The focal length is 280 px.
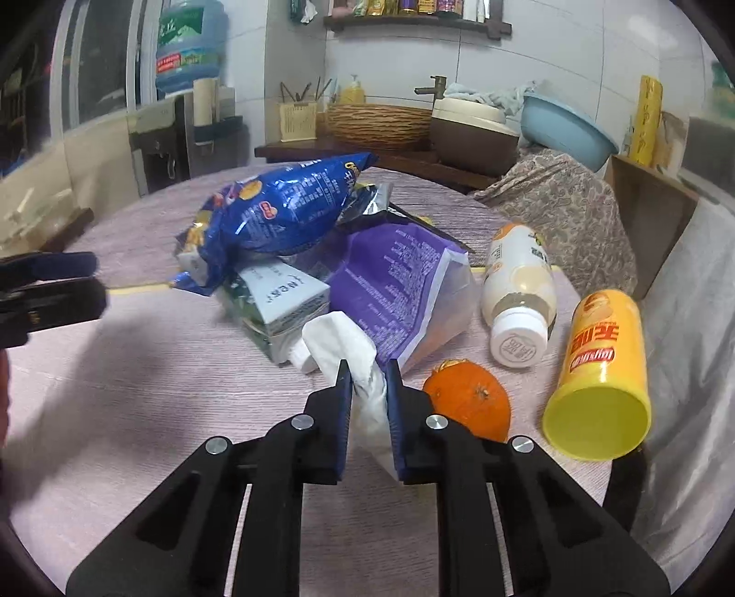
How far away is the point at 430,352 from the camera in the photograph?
0.537 ft

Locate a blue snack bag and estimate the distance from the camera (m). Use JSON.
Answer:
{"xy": [280, 215], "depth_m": 0.155}

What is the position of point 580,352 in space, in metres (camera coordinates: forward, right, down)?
(0.130, 0.125, 0.033)

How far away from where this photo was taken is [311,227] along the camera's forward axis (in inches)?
6.56

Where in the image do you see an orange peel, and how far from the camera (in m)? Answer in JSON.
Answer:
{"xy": [473, 399], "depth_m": 0.131}

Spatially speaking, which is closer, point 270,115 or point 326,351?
point 326,351

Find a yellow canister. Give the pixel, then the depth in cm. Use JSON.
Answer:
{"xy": [602, 376], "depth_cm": 10.1}

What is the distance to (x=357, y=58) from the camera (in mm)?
886

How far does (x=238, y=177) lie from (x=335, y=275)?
17.19 inches

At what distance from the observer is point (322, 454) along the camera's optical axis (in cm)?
6.8

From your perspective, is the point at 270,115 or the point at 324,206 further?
the point at 270,115

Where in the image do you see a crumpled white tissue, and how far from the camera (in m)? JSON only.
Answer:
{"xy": [342, 345], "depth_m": 0.123}

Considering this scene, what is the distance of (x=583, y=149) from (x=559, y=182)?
0.512ft

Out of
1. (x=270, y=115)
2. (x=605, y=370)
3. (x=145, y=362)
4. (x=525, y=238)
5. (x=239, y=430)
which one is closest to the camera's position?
(x=605, y=370)

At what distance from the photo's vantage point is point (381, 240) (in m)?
0.18

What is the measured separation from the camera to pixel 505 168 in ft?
1.99

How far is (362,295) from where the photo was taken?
0.18m

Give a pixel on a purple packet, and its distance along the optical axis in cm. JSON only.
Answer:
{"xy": [394, 285], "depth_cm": 16.9}

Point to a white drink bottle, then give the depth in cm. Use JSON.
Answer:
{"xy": [519, 294], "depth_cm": 16.5}

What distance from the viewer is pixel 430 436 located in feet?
0.24

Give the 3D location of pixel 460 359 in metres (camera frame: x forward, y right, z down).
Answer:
(0.187, 0.064, 0.044)

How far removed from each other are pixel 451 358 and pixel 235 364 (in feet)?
0.48
